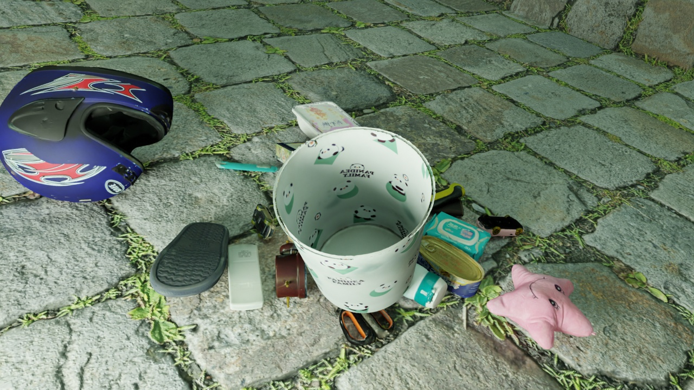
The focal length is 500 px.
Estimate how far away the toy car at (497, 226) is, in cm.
111.4
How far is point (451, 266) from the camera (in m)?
0.951
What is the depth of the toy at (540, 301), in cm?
90.7
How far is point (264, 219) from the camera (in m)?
0.997
